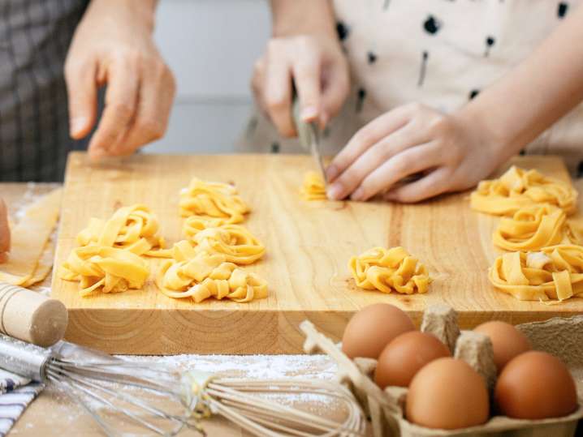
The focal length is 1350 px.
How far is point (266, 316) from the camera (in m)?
0.89
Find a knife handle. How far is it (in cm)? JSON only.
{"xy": [300, 122], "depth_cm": 111.2}
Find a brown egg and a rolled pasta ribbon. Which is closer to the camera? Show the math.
Brown egg: at (447, 396), depth ≈ 71.9 cm
Rolled pasta ribbon: at (209, 280), depth ≈ 89.2 cm
Depths: 71.9 < 89.2
Closer to the camera: brown egg
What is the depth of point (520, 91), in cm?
106.2
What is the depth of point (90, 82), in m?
1.11
